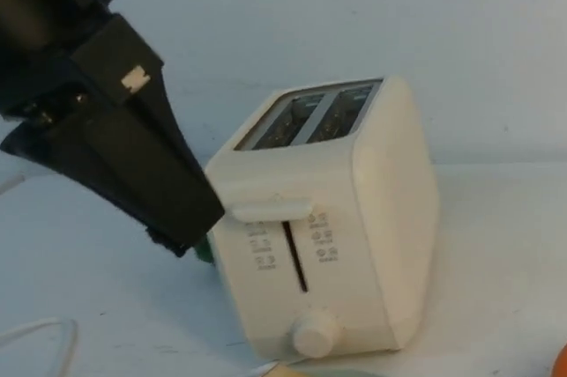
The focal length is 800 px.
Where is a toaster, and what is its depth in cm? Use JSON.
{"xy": [321, 170], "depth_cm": 51.8}
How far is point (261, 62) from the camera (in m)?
0.972
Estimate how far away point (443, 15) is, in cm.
87.6
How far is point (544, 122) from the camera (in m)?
0.898
